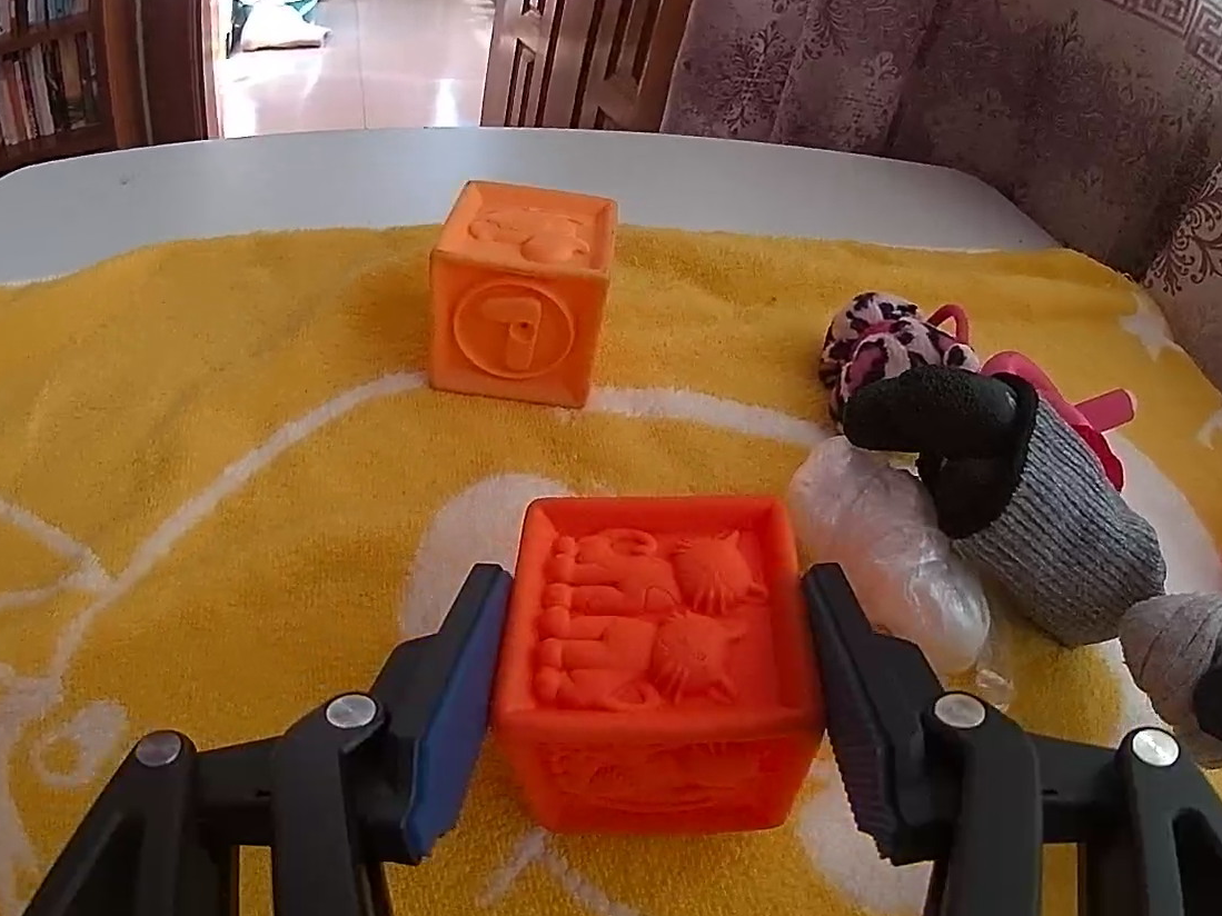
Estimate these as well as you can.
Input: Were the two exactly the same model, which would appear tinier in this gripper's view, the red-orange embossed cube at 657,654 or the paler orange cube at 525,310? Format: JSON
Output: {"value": "the paler orange cube"}
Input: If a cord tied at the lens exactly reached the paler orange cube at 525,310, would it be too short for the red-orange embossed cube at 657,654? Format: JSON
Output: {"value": "no"}
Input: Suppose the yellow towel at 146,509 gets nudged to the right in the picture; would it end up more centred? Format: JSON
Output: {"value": "yes"}
